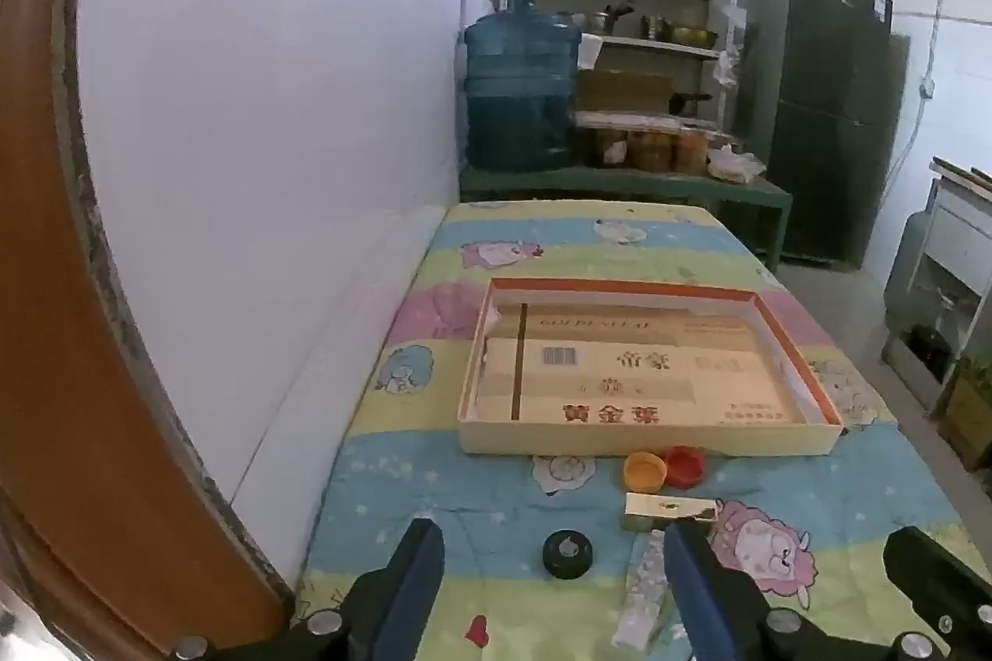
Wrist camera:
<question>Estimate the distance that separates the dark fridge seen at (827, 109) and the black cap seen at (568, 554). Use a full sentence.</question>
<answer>The actual distance between the dark fridge and the black cap seen at (568, 554) is close to 227.9 centimeters.</answer>
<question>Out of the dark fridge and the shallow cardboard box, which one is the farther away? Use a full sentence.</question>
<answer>Comparing the shallow cardboard box and the dark fridge, the more distant object is the dark fridge.</answer>
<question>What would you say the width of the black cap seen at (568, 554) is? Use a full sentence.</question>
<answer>For the black cap seen at (568, 554), the width is 3.0 centimeters.</answer>
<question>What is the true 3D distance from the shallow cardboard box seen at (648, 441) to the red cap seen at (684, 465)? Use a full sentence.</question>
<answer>The estimated distance from the red cap seen at (684, 465) to the shallow cardboard box is 3.2 centimeters.</answer>
